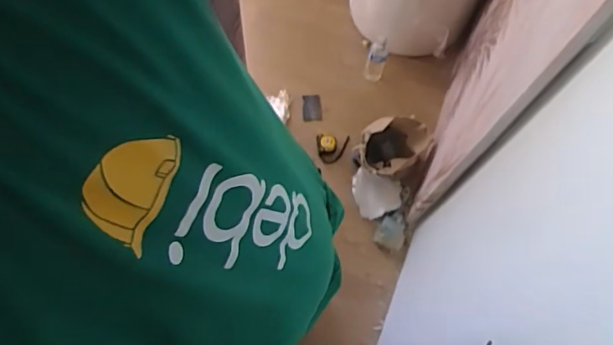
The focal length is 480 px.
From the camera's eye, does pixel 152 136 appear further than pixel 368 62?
No

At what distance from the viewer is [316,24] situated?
70.39 inches

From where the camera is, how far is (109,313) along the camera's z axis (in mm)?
255

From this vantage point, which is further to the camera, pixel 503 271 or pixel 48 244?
pixel 503 271

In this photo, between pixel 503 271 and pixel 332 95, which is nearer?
pixel 503 271

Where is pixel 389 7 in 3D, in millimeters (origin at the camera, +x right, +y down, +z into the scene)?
(279, -555, 1615)

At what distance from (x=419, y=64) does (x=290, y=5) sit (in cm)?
53.2

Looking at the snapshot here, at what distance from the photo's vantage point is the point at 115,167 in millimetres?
209

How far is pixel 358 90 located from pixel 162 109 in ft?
4.946

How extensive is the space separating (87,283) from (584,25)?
69.3 centimetres

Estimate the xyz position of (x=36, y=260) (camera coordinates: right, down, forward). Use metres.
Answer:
(-0.112, 0.037, 0.199)

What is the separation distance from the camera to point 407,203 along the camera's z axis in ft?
5.136

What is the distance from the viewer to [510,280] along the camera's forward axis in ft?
3.010

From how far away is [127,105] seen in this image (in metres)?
0.199

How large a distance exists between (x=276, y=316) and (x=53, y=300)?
20.9 centimetres

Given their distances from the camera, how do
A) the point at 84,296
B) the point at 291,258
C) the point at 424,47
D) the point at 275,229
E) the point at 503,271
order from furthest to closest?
the point at 424,47 > the point at 503,271 > the point at 291,258 > the point at 275,229 > the point at 84,296

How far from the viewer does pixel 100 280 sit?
0.233 m

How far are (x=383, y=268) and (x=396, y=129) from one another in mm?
449

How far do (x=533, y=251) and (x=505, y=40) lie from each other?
48.0 centimetres

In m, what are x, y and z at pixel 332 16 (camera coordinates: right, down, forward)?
(0.099, -0.587, 1.809)

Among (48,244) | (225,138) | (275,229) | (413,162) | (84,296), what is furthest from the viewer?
(413,162)

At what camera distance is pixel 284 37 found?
175.8 cm

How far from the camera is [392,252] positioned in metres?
1.483
